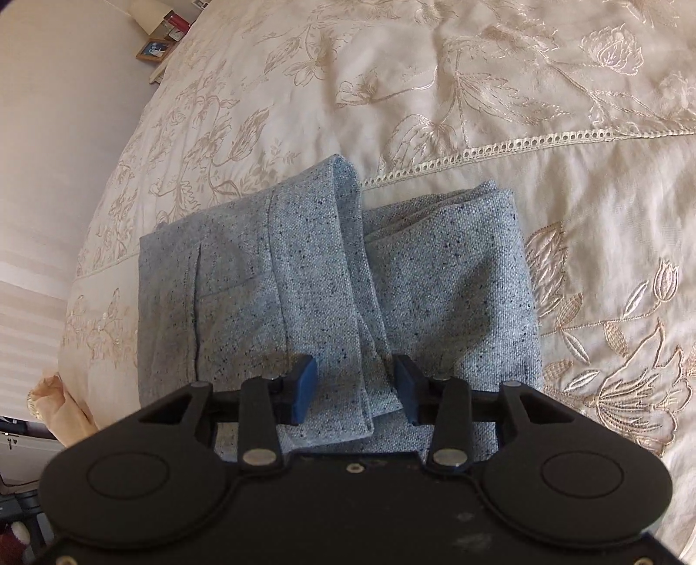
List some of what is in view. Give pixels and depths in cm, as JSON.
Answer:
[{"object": "grey speckled pants", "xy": [330, 296], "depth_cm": 14.1}]

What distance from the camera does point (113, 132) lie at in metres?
1.202

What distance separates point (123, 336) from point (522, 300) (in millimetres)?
441

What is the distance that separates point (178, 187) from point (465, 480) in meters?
0.423

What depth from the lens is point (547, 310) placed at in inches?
5.06

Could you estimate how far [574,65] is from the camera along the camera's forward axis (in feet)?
0.458

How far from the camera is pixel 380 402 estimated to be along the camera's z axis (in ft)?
0.433

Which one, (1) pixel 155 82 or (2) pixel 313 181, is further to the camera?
(1) pixel 155 82

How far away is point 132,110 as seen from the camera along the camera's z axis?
129.5cm

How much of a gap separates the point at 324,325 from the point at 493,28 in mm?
253

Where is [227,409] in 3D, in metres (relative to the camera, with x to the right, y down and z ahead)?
(-0.039, 0.036, 0.085)

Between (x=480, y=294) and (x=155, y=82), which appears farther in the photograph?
(x=155, y=82)

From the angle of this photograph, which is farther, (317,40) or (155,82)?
(155,82)

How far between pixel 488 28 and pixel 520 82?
0.077 m

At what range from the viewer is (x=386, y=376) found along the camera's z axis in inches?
5.24

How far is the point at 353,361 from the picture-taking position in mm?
133

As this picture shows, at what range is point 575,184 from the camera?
0.130 meters

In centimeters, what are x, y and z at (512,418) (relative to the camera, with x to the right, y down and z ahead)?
(3.8, 3.3, 6.9)
